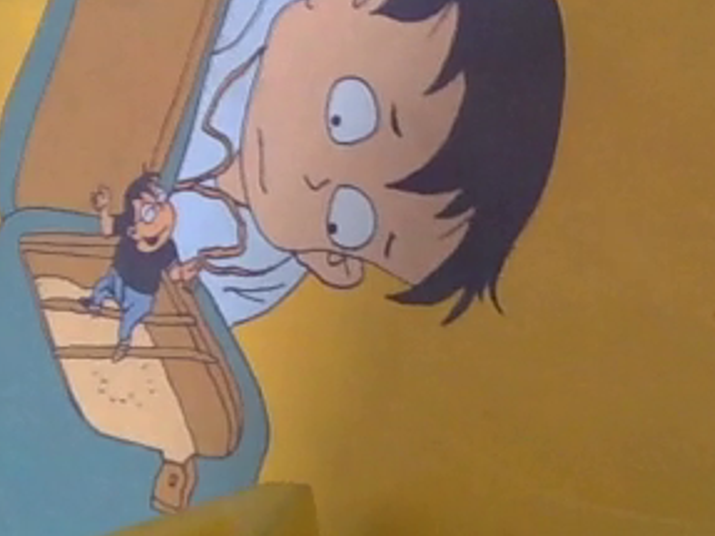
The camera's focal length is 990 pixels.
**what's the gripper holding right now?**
nothing that I can see

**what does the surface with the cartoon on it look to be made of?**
printed paper or card

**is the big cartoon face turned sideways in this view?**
yes, it's sideways

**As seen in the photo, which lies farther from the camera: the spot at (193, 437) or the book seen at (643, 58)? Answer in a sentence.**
The spot at (193, 437) lies farther out.

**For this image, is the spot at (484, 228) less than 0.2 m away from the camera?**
Yes.

